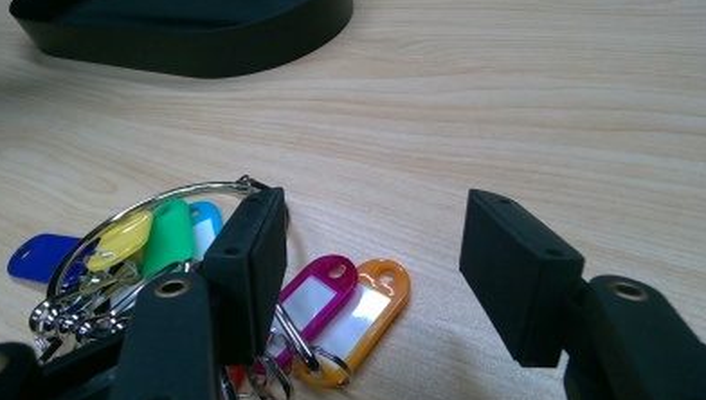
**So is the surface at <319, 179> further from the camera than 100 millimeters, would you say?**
yes

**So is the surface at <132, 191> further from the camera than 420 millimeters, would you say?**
no

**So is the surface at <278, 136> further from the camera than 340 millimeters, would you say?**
no

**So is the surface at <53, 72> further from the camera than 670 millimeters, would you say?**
no

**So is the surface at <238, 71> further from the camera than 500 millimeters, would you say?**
no

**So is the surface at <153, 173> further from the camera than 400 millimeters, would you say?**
no

